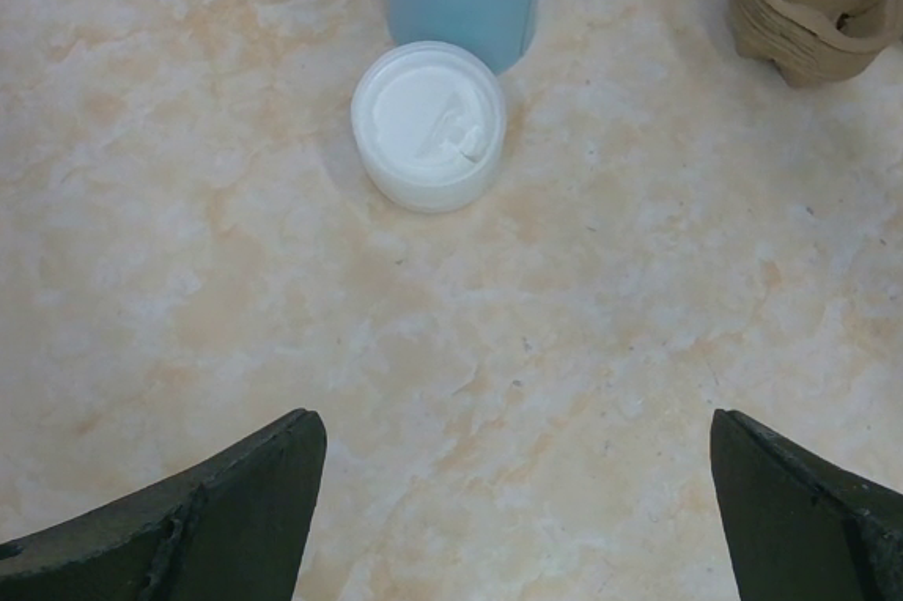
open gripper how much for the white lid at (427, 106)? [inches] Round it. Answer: 4 in, roughly.
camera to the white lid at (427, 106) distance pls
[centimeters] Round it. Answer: 42 cm from the camera.
